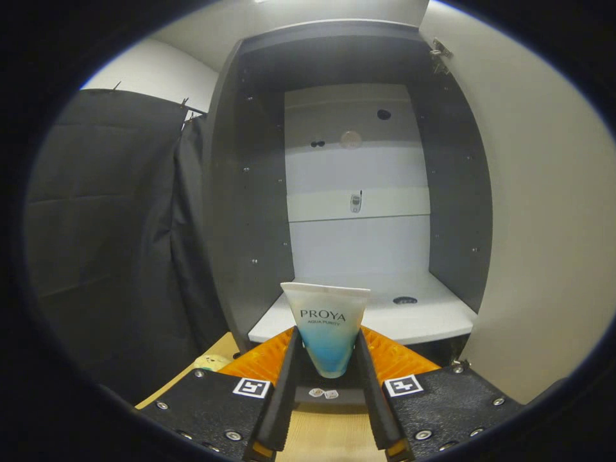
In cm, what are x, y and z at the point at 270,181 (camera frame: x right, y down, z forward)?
(-7.7, -11.4, 40.3)

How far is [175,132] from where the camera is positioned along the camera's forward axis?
2.604 feet

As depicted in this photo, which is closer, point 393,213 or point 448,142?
point 448,142

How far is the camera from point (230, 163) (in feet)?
0.867

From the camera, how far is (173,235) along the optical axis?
801 millimetres

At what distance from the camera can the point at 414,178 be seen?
0.430 meters

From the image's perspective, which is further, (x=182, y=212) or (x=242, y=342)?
(x=182, y=212)

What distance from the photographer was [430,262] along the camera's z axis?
0.424 m

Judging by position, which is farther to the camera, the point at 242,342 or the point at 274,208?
the point at 274,208

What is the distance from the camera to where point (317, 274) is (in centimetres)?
50.5

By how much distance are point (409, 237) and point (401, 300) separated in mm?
211

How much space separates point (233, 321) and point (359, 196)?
39.3 cm

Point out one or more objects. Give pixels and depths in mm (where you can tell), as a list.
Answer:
- white-and-blue tube [326,330]: 113 mm
- wooden table [326,436]

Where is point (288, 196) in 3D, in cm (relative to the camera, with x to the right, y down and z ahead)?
(-4.9, -9.6, 50.1)

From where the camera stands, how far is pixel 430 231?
1.414 ft

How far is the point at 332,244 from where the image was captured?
49.4cm

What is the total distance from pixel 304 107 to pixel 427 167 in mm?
366

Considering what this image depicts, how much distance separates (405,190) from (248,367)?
0.484 m
